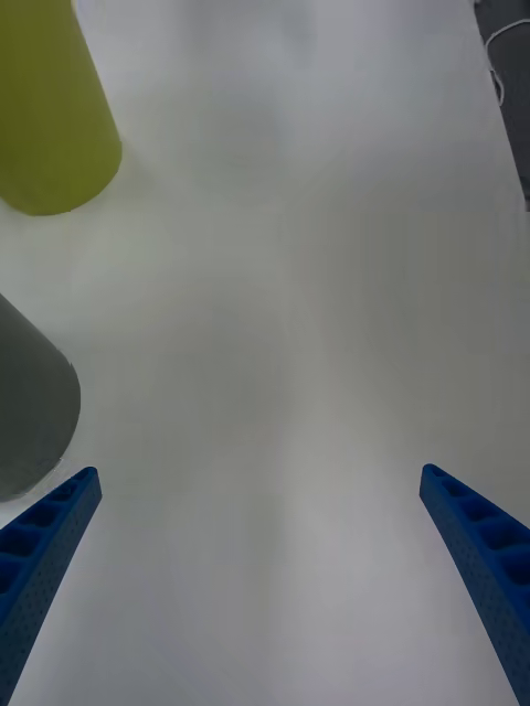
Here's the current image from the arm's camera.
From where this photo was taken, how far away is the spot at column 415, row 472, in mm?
351 millimeters

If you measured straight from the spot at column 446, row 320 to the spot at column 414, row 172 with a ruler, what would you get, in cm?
18 centimeters

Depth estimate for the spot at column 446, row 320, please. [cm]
40 centimeters

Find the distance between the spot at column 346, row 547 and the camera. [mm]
335 millimeters

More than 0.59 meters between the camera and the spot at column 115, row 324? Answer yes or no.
no

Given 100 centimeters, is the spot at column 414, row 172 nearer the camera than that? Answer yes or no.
yes

